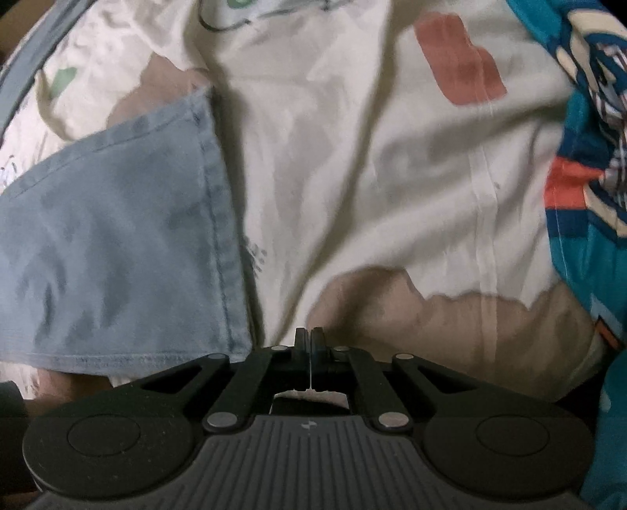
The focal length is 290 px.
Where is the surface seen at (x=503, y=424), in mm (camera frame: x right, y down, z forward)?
(42, 34, 48)

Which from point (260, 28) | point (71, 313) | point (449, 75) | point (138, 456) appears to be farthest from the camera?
point (71, 313)

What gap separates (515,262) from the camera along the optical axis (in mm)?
145

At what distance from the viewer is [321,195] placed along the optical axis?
0.536 ft

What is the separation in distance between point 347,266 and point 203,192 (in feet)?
0.34

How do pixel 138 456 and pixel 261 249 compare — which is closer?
pixel 138 456

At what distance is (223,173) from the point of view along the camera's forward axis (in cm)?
17.1

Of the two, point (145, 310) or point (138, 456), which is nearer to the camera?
point (138, 456)

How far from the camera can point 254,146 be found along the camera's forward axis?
16.9 centimetres

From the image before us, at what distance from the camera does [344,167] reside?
0.16 m

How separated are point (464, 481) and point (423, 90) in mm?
181

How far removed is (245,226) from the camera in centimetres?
17.6

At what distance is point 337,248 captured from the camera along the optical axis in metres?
0.17

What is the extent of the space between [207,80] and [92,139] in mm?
126

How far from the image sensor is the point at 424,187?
0.514 feet

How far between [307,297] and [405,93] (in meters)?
0.14

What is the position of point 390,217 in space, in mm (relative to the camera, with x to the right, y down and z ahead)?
(45, -31, 163)

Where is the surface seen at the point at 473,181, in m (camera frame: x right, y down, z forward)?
(0.095, -0.053, 0.149)

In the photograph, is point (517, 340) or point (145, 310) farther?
point (145, 310)

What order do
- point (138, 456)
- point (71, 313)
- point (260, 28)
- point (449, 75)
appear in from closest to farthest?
1. point (138, 456)
2. point (449, 75)
3. point (260, 28)
4. point (71, 313)

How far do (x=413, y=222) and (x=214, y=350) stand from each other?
154 mm

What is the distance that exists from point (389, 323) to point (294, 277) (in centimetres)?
6.2

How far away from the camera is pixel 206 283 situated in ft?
0.61
